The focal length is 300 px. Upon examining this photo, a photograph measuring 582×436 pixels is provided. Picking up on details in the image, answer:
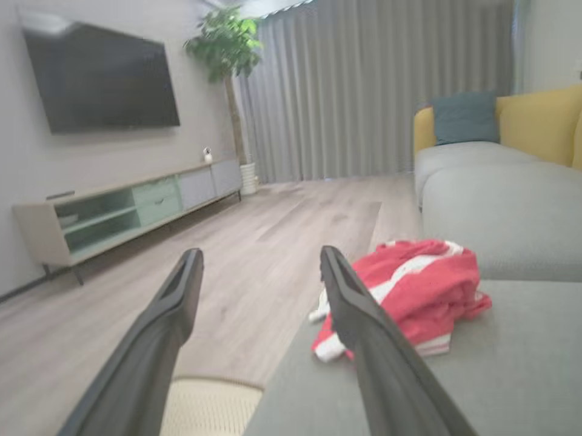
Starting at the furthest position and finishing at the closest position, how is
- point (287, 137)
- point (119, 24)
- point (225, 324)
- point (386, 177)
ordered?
point (287, 137)
point (386, 177)
point (119, 24)
point (225, 324)

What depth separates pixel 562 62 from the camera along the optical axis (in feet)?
7.051

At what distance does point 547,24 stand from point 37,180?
12.260 feet

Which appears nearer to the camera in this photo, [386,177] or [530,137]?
[530,137]

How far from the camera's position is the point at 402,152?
3696 mm

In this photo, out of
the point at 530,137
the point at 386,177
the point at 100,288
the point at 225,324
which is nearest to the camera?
the point at 225,324

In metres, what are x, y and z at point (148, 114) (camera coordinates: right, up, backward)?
(-1.202, 0.881, -2.409)

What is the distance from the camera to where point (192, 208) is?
253.2 cm

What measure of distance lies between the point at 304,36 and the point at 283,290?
344.8cm

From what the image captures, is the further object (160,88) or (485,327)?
(160,88)

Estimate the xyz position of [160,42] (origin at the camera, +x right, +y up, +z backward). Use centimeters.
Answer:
(-116.0, 158.2, -257.1)

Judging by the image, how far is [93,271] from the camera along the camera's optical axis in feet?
5.838

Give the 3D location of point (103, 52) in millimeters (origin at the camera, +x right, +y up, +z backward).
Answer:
(-1348, 1198, -2013)

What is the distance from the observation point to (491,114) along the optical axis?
2.502 meters

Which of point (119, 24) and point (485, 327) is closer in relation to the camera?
point (485, 327)

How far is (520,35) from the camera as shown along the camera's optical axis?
288.1cm

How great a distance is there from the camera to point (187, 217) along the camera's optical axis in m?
2.903

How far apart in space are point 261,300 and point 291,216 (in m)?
1.273

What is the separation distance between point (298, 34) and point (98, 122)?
272.2 centimetres

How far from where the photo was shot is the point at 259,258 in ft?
5.507

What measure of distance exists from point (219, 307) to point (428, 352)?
3.366 ft

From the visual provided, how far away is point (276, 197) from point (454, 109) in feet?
5.891

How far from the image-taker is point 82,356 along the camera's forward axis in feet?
3.207
